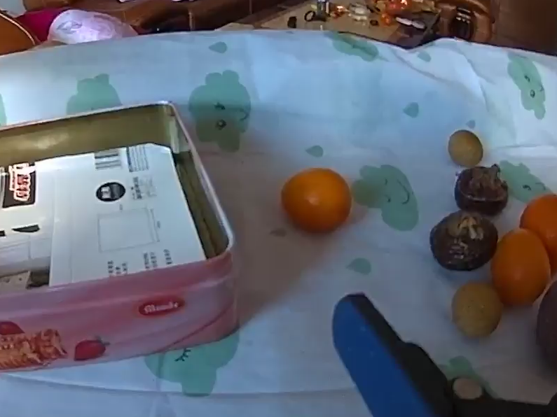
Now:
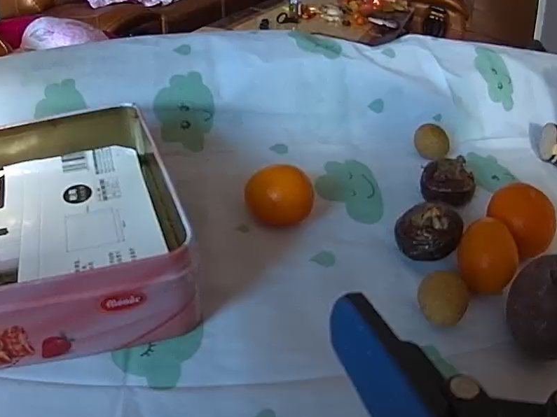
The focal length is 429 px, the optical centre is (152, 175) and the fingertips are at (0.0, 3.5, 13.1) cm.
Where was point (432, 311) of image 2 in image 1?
[465, 323]
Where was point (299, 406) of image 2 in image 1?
[333, 416]
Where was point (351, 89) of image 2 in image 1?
[386, 92]
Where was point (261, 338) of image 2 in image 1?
[297, 346]
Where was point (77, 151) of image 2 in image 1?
[110, 148]
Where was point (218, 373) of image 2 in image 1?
[254, 381]
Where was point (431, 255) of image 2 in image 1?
[466, 265]
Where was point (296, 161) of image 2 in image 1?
[333, 165]
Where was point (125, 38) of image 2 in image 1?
[156, 34]
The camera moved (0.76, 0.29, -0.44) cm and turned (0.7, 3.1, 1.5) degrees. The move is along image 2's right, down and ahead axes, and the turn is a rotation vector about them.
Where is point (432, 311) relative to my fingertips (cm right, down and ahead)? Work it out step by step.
Match in image 1: (465, 323)
Lens distortion: too large to triangulate
Depth by eye ≈ 15.7 cm
Right of the camera ≈ 12.7 cm
Down from the camera ≈ 6.2 cm
Offset = (right, down, depth) - fingertips = (12.7, 6.2, 15.7) - (0.0, 3.5, 13.1) = (12.7, 2.7, 2.6) cm
Between the fingers? no
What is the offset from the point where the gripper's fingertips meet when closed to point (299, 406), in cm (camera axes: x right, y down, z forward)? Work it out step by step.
Match in image 1: (333, 416)
Lens distortion: too large to triangulate
Depth by eye ≈ 14.3 cm
Right of the camera ≈ 5.7 cm
Down from the camera ≈ 9.0 cm
Offset = (right, down, depth) - fingertips = (5.7, 9.0, 14.3) - (0.0, 3.5, 13.1) = (5.7, 5.5, 1.2) cm
Between the fingers? no
